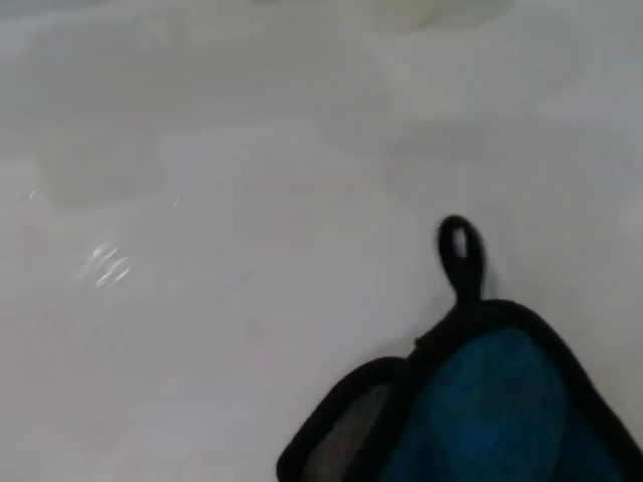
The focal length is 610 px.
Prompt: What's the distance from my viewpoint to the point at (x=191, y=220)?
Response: approx. 0.231m

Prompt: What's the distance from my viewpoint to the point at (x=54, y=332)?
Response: approx. 0.215m

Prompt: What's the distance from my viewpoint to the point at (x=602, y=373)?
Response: approx. 0.197m

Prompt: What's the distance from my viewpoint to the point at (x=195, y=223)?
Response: approx. 0.230m

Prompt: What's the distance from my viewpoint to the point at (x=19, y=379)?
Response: approx. 0.209m

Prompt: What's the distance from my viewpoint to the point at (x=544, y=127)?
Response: approx. 0.239m

